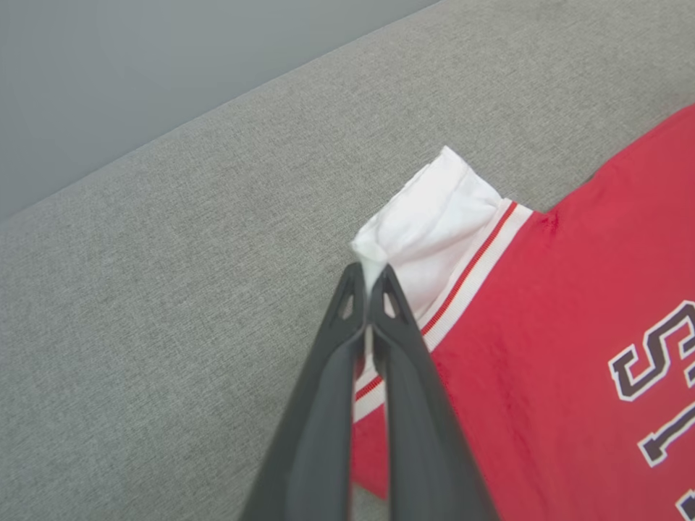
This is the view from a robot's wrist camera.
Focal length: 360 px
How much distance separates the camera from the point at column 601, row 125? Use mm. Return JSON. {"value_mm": 228}
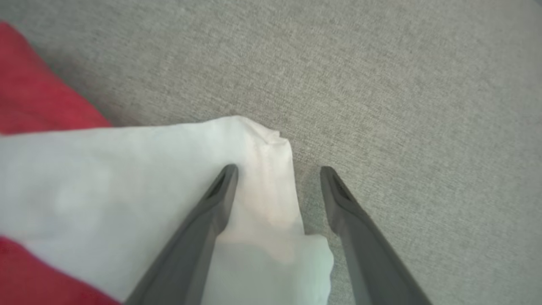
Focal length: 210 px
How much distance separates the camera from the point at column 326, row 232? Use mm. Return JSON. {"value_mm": 108}
